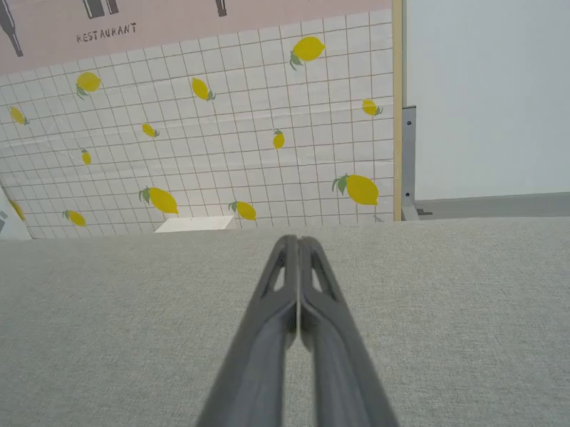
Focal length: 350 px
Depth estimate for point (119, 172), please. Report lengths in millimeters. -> ~1035 millimeters
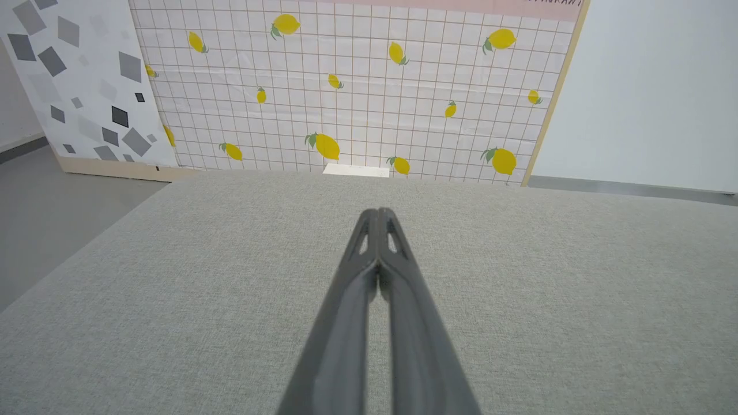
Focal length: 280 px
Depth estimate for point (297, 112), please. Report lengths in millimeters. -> ~891 millimeters
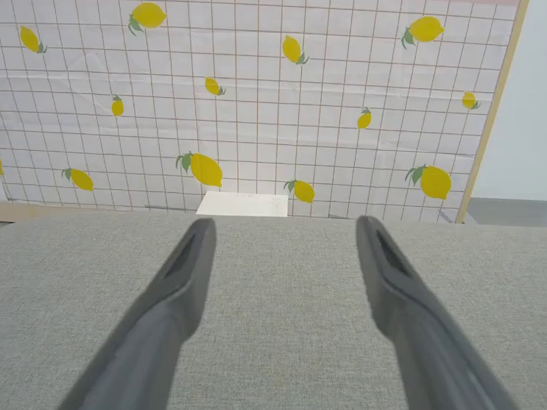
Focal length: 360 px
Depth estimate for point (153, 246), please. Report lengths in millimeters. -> ~362 millimeters
